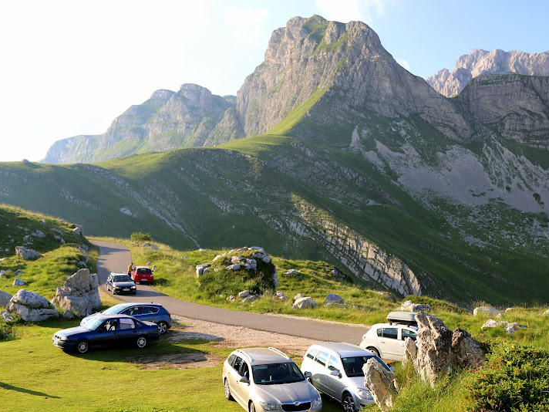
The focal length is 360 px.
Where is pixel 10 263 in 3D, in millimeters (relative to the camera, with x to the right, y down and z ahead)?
(-29625, 6477, 40013)

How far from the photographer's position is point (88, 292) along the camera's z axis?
94.0 feet

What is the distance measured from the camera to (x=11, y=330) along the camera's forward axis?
21960mm

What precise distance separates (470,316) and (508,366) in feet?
68.6

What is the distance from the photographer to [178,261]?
49.7 metres

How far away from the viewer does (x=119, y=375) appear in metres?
15.6

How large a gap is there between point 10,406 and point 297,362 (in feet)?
37.3

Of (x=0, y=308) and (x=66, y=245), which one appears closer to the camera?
(x=0, y=308)

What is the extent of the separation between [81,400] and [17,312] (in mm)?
16198

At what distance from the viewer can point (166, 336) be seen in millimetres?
23266

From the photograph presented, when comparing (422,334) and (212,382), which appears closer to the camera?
(422,334)

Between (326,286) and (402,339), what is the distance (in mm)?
22056

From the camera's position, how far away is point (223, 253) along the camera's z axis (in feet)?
141

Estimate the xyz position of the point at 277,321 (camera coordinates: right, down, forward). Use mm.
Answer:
(194, 8905, 27892)

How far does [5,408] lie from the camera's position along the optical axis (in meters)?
11.1

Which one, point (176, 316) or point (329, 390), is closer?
point (329, 390)

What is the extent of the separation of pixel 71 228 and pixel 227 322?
170 feet

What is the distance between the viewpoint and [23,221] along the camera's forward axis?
179ft

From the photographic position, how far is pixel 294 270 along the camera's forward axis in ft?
143

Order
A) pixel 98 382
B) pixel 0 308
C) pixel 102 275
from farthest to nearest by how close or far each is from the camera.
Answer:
pixel 102 275
pixel 0 308
pixel 98 382

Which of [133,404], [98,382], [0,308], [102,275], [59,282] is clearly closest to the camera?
[133,404]

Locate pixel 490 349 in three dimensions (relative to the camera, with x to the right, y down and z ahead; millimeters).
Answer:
(5884, 3925, 9973)

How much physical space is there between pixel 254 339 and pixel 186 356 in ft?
15.6
